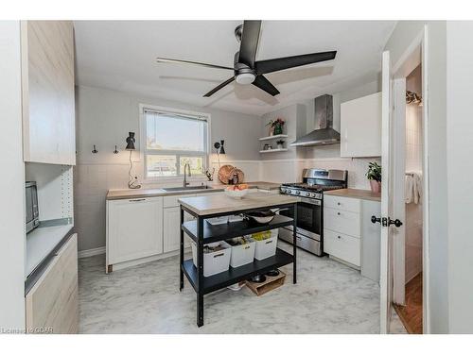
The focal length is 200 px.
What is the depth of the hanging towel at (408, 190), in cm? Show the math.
Opposite edges: (409, 173), (408, 203)
Physical size ≈ 31.0 cm
Size in pixels = √((409 − 408)² + (203 − 173)²) = 30 px
Depth = focal length × physical size ÷ size in pixels = 200 × 31.0 ÷ 30 = 206.7 cm
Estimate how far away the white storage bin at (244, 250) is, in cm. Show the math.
Opposite edges: (240, 237), (240, 266)
Physical size ≈ 28.9 cm
Size in pixels = 266 − 237 = 29 px
Depth = focal length × physical size ÷ size in pixels = 200 × 28.9 ÷ 29 = 199.3 cm
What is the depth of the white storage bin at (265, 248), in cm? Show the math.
Opposite edges: (276, 236), (255, 259)
Physical size ≈ 32.9 cm
Size in pixels = √((276 − 255)² + (259 − 236)²) = 31 px
Depth = focal length × physical size ÷ size in pixels = 200 × 32.9 ÷ 31 = 212.3 cm
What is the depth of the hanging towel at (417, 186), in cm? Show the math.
Opposite edges: (416, 173), (418, 203)
Physical size ≈ 32.7 cm
Size in pixels = √((418 − 416)² + (203 − 173)²) = 30 px
Depth = focal length × physical size ÷ size in pixels = 200 × 32.7 ÷ 30 = 218.0 cm
